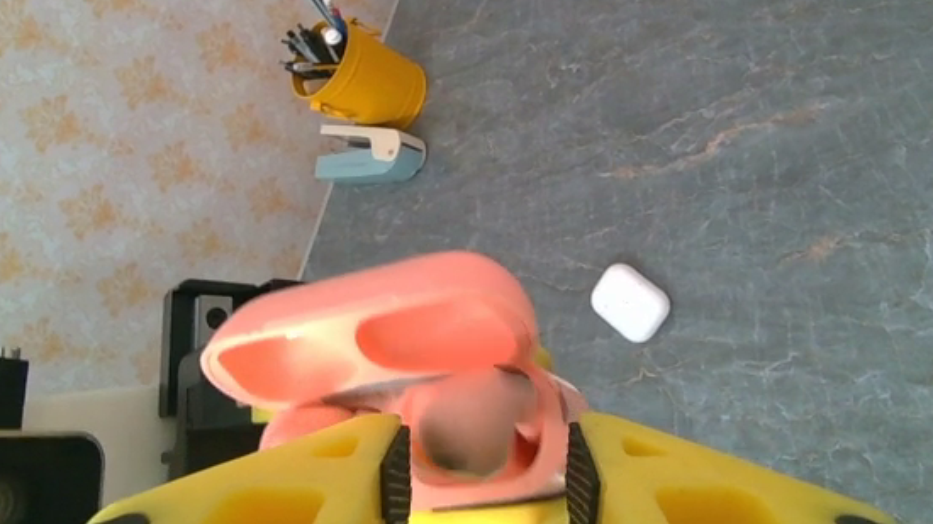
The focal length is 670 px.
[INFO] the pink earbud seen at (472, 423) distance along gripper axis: 0.9 centimeters
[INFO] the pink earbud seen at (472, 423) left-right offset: left 0.3 centimeters
